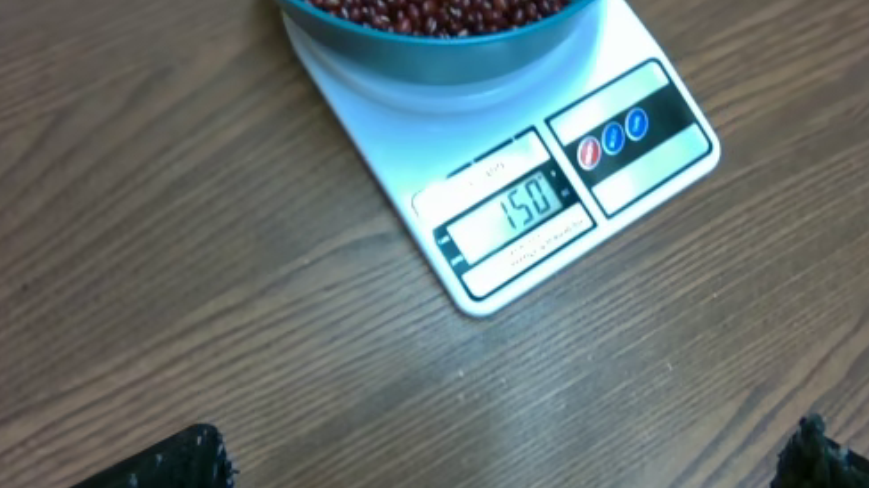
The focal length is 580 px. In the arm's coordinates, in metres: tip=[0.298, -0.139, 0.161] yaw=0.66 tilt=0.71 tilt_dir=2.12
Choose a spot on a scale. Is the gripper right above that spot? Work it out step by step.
Scale: pixel (643, 56)
Where the gripper would land: (474, 422)
Error right in the image ≈ 0.076 m
Error up in the image ≈ 0.175 m
Image right, in the arm's axes = (cos(yaw), sin(yaw)) = (cos(0.66), sin(0.66)) = (0.790, 0.613)
Image up, in the arm's axes = (-sin(yaw), cos(yaw)) = (-0.613, 0.790)
Move = error right × image right + error up × image up = 0.076 × (0.790, 0.613) + 0.175 × (-0.613, 0.790) = (-0.047, 0.185) m
Target = tip + move = (0.298, -0.139) + (-0.047, 0.185) = (0.251, 0.046) m
Distance to move = √((-0.047)² + 0.185²) = 0.191 m
Lined up (within 0.02 m)? 0.191 ≥ 0.02, so no
